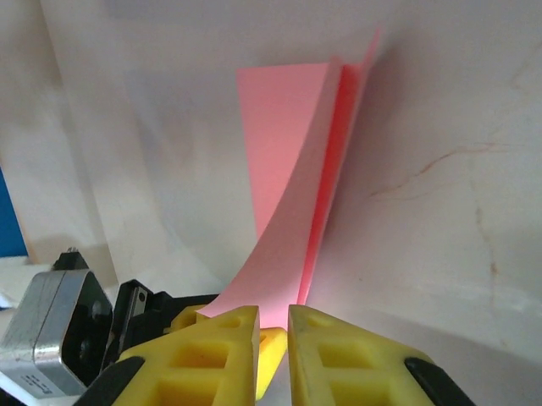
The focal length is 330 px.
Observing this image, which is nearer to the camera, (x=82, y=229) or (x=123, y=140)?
(x=123, y=140)

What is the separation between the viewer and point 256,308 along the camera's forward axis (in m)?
0.09

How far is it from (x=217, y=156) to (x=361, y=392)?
0.17 meters

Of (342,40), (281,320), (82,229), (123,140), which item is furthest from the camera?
(82,229)

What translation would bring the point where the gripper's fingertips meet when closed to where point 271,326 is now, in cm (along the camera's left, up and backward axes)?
(0.0, -3.1, -7.9)

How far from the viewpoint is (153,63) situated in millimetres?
251

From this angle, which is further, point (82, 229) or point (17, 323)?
point (82, 229)

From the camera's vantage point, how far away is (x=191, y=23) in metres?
0.19

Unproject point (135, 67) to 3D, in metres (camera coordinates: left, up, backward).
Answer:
(0.115, 0.117, -0.284)

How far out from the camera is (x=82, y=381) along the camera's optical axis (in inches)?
5.66

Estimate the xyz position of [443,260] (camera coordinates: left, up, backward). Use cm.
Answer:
(-5.6, -1.8, -10.5)

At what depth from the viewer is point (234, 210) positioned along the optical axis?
206 mm

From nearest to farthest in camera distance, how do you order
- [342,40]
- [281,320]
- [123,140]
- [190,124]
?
1. [342,40]
2. [281,320]
3. [190,124]
4. [123,140]

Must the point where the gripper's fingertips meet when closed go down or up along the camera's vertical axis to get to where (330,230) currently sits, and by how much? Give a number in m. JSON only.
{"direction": "up", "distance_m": 0.022}

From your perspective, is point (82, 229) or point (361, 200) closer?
point (361, 200)

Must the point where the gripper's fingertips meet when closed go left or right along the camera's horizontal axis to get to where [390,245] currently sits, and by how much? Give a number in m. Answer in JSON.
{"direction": "right", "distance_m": 0.043}

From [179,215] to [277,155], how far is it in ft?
0.51

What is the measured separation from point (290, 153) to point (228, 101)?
0.06m

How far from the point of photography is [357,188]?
0.13 m

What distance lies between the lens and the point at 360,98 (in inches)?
4.55

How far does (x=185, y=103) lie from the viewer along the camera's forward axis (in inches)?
8.89

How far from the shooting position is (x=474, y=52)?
0.279ft

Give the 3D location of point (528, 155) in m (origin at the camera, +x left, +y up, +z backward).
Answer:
(-0.064, 0.012, -0.081)

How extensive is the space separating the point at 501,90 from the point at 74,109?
0.66 metres

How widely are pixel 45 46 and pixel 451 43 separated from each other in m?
0.76

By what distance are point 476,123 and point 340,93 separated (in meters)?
0.05

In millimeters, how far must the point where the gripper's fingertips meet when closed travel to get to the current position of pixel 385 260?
53
